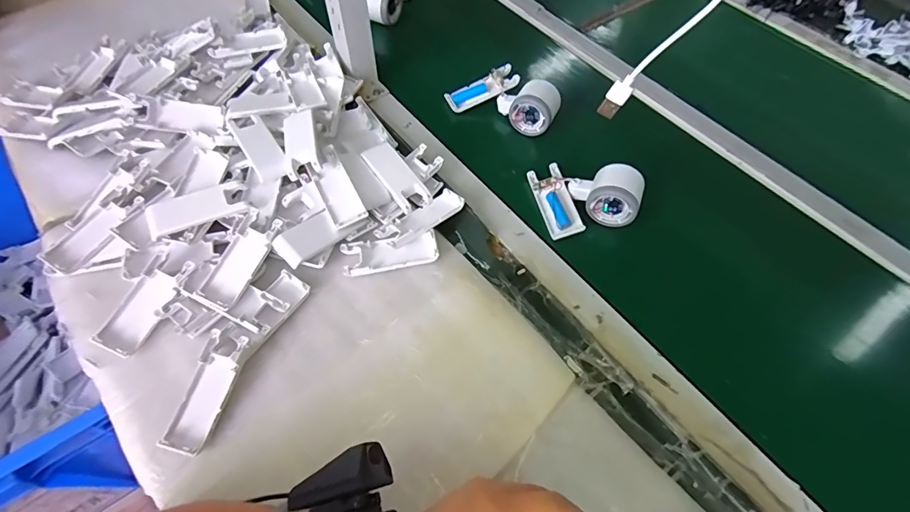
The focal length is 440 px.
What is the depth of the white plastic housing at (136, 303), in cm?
43.4
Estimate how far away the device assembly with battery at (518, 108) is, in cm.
62.2
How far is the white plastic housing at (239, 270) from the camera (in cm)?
45.2
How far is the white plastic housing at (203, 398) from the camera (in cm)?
39.9
